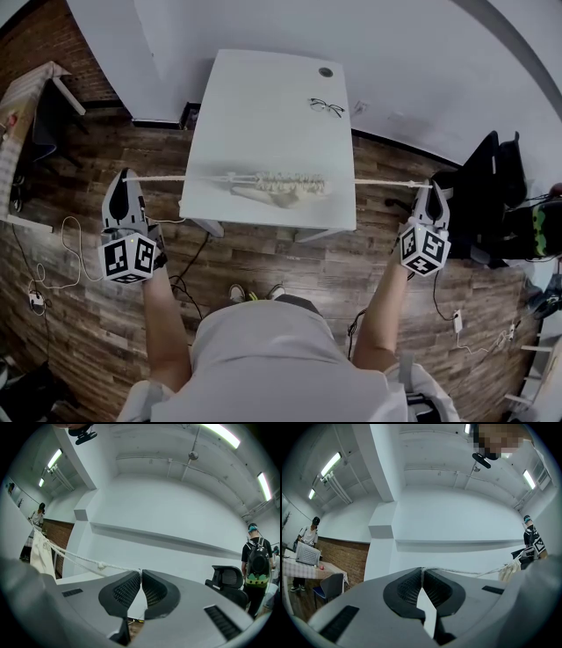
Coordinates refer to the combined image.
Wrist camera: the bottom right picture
[request] Check whether the distance from the camera to the spot at 441,522 is below 2 m.
[reply] yes
[request] What's the as-the-crow-flies distance from the spot at 392,525 to the spot at 441,522? Answer in meters. A rough figure will do.
[reply] about 0.80 m
[request] Measured from the camera, is the spot at 365,494 farther than the spot at 426,530?
[reply] yes
[request] Is the camera more than 0.7 m away from the spot at 392,525?
[reply] yes
[request] Given the spot at 477,556 and the spot at 403,486, return the one closer to the camera.
[reply] the spot at 477,556
[request] Along the viewing direction, how far away is the spot at 406,546? Answer in meters. A rough figure will do.
[reply] about 1.13 m
